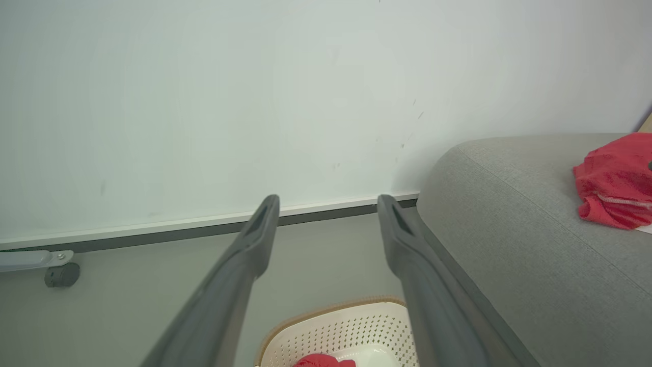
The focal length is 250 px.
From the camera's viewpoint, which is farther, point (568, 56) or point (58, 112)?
point (568, 56)

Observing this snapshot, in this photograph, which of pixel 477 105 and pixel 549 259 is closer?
pixel 549 259

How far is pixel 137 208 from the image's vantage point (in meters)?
0.603

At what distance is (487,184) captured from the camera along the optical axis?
1.678 feet

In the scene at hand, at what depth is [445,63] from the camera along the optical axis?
60.7cm

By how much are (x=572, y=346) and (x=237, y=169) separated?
73.1 cm

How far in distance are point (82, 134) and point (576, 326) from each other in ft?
3.106

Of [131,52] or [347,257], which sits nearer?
[131,52]

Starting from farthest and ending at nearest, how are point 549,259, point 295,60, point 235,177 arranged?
point 235,177
point 295,60
point 549,259

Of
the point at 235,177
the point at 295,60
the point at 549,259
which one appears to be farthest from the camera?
the point at 235,177

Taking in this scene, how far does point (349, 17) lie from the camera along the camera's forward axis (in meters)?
0.491

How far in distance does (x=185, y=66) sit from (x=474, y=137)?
80.8 centimetres

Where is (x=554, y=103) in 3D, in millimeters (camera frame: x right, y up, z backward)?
(761, 307, -793)

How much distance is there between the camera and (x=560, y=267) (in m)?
0.387

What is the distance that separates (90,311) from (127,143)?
379mm

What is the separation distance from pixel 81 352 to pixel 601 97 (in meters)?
1.679

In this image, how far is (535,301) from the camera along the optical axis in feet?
1.368

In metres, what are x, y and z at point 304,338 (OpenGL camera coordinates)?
(-0.040, -0.256, -0.436)

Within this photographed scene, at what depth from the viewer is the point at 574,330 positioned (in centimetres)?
36.2

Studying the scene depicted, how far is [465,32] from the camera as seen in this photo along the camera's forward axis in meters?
0.575

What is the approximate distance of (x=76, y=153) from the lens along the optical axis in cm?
49.0

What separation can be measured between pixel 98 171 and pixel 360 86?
62.3cm

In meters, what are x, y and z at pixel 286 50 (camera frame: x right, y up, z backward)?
(-0.082, 0.292, -0.493)
